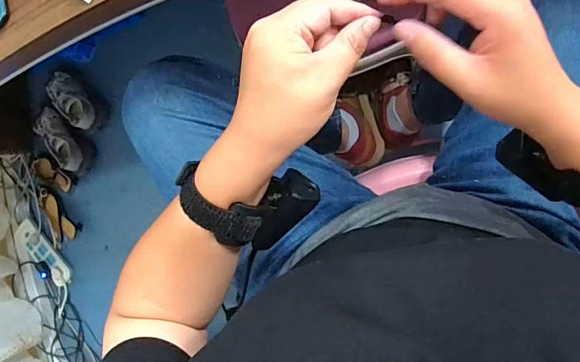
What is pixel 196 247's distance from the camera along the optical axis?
313mm

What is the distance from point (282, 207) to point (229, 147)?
0.284 feet

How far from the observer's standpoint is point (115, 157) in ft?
3.790

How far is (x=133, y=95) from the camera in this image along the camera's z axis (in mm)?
510

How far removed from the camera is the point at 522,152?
307mm

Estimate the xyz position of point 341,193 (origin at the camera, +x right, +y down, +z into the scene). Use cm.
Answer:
(5.9, 1.4, 51.0)

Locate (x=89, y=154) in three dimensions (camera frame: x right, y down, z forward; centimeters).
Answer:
(-57.5, -8.1, 118.6)

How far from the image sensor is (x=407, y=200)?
391 millimetres

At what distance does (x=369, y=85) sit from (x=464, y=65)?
2.061 ft

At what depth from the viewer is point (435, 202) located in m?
0.379

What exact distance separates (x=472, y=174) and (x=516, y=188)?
0.052 metres

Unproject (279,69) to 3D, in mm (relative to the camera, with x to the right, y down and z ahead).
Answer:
(-7, -63, 249)

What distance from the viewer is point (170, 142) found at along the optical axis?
1.651 feet

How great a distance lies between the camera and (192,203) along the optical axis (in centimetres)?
30.4

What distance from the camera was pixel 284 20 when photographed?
0.245 metres
